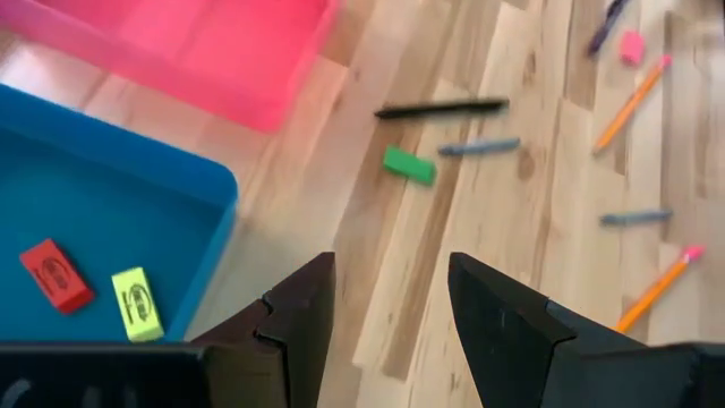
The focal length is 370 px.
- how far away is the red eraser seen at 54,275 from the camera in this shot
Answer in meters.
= 0.243
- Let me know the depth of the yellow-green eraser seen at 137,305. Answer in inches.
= 9.8
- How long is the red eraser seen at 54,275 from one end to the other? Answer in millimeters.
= 51
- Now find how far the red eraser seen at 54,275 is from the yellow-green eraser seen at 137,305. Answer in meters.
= 0.057
